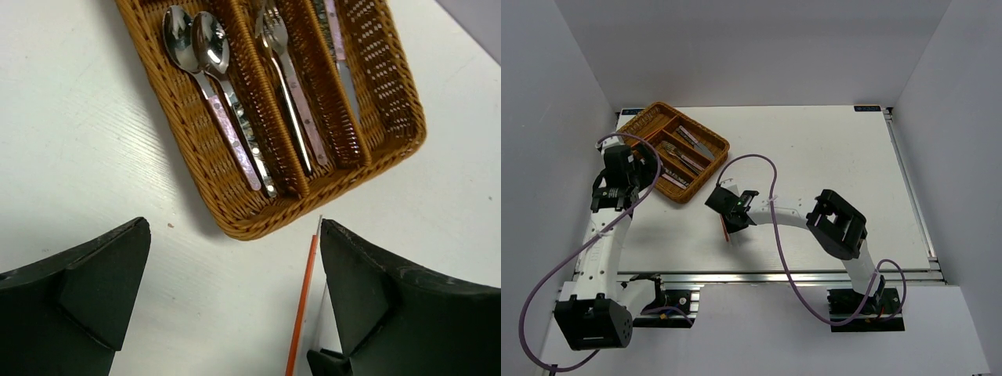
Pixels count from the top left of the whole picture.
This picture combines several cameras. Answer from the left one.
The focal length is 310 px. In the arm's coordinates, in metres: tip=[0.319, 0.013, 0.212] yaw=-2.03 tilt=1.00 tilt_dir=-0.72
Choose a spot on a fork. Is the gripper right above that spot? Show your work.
Fork: at (273, 39)
Where the gripper would land: (171, 217)
Gap right in the picture ≈ 0.108 m
Gap up in the picture ≈ 0.208 m
Picture right, in the arm's axes = (cos(yaw), sin(yaw)) = (cos(-2.03), sin(-2.03)) = (-0.443, -0.896)
Picture up, in the arm's axes = (-sin(yaw), cos(yaw)) = (0.896, -0.443)
Move = gap right × picture right + gap up × picture up = 0.108 × (-0.443, -0.896) + 0.208 × (0.896, -0.443) = (0.139, -0.189) m
New position = tip + move = (0.319, 0.013) + (0.139, -0.189) = (0.458, -0.176) m
Length of the move = √(0.139² + (-0.189)²) = 0.235 m
Lined up (within 0.02 m)? 0.235 ≥ 0.02, so no
